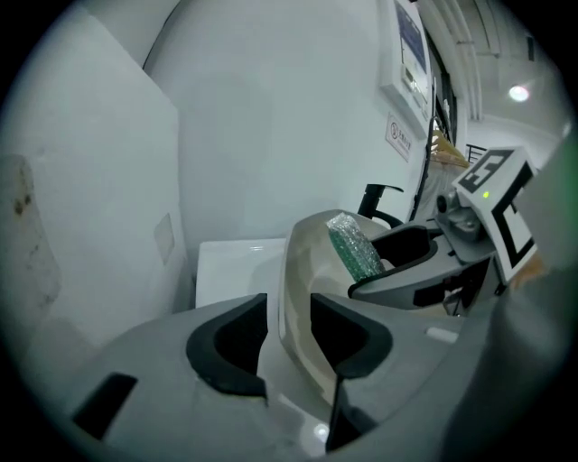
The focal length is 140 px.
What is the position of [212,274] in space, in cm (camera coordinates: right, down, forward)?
(-10.9, 6.6, 17.7)

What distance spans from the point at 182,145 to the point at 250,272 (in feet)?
0.79

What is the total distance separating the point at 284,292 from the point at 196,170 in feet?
0.80

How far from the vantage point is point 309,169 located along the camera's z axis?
30.1cm

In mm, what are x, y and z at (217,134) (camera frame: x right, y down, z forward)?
(-125, -166, 195)

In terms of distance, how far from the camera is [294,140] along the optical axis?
0.851 feet

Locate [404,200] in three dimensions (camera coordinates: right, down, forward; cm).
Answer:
(59.3, -14.7, 57.1)

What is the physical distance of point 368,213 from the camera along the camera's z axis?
297 millimetres

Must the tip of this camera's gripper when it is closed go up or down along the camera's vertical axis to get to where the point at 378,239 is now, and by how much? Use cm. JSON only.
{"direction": "up", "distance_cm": 4.0}

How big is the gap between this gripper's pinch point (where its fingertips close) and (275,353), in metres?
0.09

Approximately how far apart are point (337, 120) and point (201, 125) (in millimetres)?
305

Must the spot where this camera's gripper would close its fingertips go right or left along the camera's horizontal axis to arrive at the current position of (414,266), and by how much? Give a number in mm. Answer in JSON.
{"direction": "right", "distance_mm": 87}

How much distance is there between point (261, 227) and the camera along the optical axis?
30.6cm

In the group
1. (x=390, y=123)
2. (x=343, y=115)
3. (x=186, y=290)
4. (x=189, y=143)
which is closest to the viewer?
(x=189, y=143)

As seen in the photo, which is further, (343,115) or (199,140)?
(343,115)

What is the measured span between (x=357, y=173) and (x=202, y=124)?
1.328ft

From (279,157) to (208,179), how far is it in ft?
0.48

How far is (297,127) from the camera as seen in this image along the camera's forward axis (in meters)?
0.25

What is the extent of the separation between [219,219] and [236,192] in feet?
0.21

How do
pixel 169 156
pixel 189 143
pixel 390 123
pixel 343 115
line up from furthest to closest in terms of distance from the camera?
pixel 390 123 > pixel 343 115 > pixel 189 143 > pixel 169 156

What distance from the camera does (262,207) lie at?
0.949 ft

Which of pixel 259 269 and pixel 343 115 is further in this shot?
pixel 343 115

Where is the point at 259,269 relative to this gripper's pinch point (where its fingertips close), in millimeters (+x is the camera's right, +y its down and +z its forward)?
(-55, 11, 103)

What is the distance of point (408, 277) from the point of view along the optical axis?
7.6 cm

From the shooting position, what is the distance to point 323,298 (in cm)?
8.4

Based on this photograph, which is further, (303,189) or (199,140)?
(303,189)

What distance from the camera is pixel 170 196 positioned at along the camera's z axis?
0.16 meters
